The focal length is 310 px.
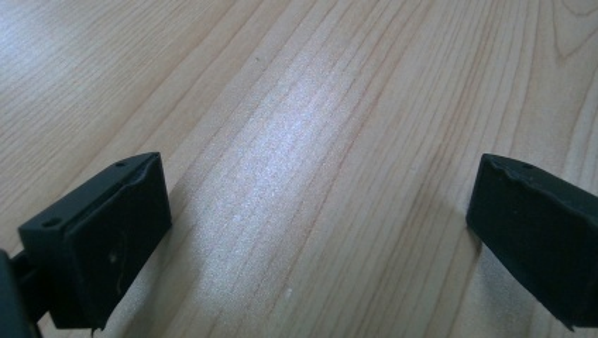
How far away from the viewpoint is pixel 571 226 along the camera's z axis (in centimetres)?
5.8

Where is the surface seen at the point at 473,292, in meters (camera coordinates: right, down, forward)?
(0.052, 0.037, 0.090)

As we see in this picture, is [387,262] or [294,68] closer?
[387,262]

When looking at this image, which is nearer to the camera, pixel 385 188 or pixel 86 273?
pixel 86 273

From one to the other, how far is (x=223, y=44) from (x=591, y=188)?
0.469 feet

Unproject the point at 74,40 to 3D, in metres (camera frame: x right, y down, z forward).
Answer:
(-0.092, -0.053, 0.124)

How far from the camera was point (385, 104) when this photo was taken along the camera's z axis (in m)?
0.114

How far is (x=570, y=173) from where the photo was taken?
104 mm

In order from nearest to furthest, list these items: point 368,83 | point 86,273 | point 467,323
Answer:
point 86,273 → point 467,323 → point 368,83

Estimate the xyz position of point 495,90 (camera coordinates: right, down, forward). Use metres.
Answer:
(0.076, -0.030, 0.117)

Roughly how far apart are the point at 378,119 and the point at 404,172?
0.022 metres

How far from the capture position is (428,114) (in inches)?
4.44

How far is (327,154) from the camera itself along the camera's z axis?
4.18 inches

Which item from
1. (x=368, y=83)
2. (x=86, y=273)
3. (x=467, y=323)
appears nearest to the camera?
(x=86, y=273)

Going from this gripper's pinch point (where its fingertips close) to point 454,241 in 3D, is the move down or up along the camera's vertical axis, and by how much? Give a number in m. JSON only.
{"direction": "down", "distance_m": 0.021}

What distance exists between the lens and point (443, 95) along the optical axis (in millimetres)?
116

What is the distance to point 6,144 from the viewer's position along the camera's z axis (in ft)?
0.347

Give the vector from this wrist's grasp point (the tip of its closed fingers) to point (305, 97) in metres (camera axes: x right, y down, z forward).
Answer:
(-0.008, -0.029, 0.003)

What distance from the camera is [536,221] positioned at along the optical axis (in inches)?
2.56

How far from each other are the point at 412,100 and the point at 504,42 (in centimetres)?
5.2

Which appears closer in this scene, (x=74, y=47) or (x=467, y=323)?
(x=467, y=323)

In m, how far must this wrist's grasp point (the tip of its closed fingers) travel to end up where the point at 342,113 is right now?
0.023

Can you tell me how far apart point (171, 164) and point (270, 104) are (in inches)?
1.60

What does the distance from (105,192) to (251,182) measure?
0.046 m

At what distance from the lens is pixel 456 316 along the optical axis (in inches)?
3.44

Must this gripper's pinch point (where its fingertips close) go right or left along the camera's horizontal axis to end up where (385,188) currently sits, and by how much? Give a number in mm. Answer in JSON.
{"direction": "right", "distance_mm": 19}

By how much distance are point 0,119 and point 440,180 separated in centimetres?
15.7
